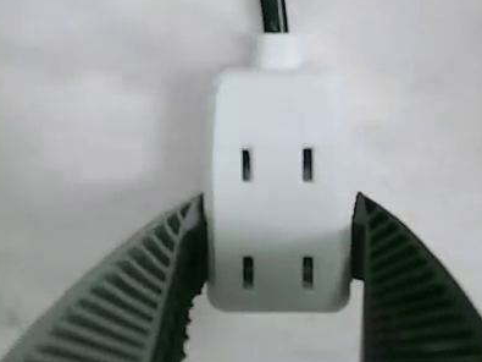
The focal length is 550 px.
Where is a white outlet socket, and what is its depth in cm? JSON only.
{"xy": [277, 187], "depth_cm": 11.0}
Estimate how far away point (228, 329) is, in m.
0.143
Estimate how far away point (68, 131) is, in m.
0.120
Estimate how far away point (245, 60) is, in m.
0.112
